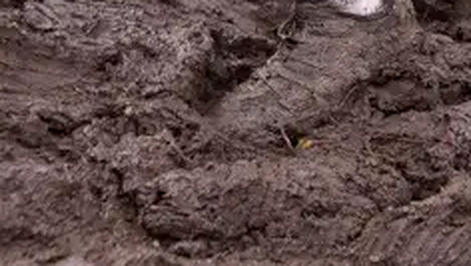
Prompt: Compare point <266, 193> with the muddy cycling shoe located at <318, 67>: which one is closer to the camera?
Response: point <266, 193>

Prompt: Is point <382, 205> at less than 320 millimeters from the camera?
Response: no

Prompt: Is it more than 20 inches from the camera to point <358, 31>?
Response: yes

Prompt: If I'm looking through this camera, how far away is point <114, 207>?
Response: 67.4 centimeters

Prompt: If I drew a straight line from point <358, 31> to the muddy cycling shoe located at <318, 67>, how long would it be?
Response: 6.5 centimeters

